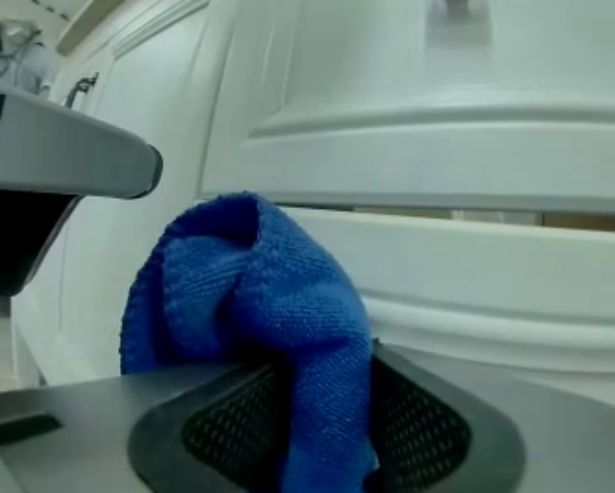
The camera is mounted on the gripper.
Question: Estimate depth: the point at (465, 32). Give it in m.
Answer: approx. 0.090 meters

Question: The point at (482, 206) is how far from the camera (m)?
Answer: approx. 0.085 meters

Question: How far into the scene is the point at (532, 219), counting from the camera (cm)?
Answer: approx. 7.9 centimeters

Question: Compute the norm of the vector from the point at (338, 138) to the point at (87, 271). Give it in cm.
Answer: approx. 26.6 centimeters

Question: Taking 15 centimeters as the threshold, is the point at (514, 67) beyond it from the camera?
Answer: no

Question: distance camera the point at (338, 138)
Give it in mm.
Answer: approx. 112 millimeters

